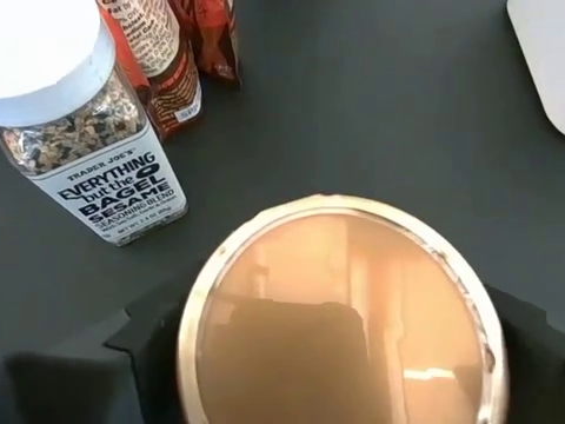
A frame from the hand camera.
If the gripper needs to retreat from the white lid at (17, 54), does it go right or left from the camera's viewpoint? Return JSON.
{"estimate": "right"}
Is 'go right' good advice for getting the gripper to the jar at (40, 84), judging by the camera view? Return JSON.
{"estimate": "no"}
From the camera's view, is it false that the jar is to the left of the gripper? Return JSON.
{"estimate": "no"}
